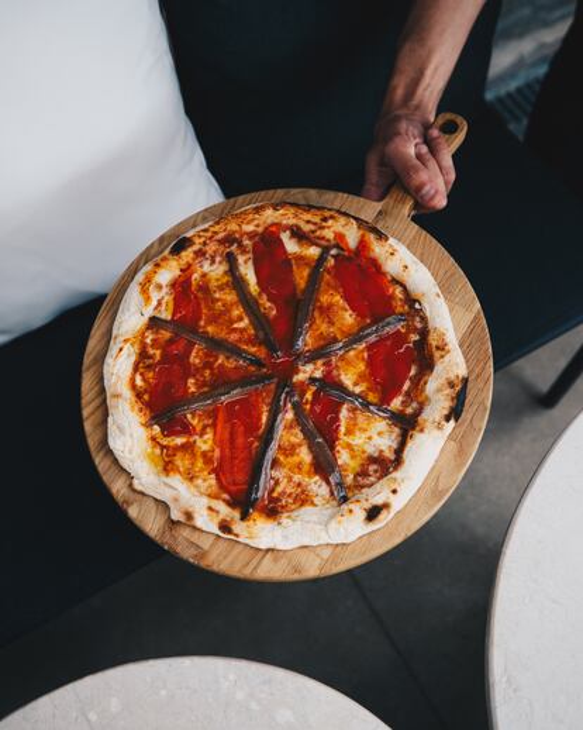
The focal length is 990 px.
front-most of the pizza crust, the spot at (x=423, y=81): The pizza crust
depth at the wooden board handle: 33.8 inches
viewer distance to the spot at (x=6, y=353): 37.9 inches
distance camera to the pizza: 32.0 inches
the spot at (x=226, y=499) depth estimate: 30.5 inches
depth reading for the spot at (x=45, y=138): 31.7 inches
